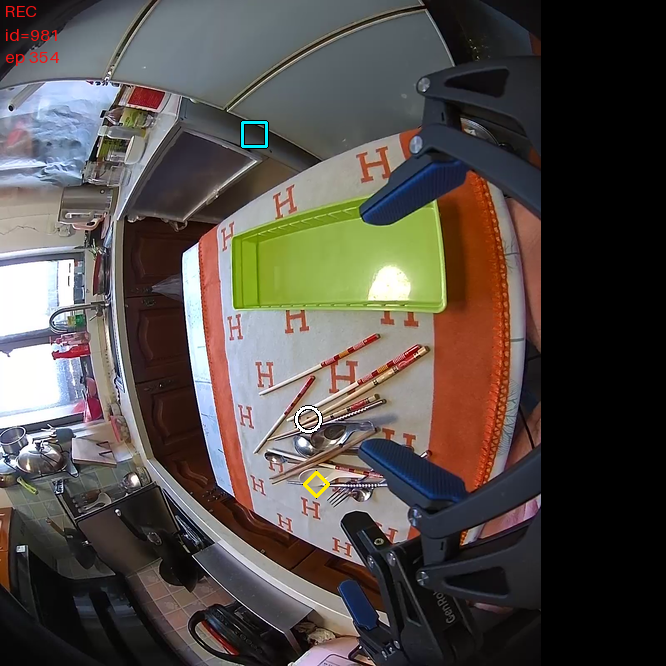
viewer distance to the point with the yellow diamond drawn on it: 34.8 cm
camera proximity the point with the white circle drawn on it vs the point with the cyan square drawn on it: The point with the white circle drawn on it
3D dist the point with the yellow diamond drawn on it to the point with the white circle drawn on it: 11.3 cm
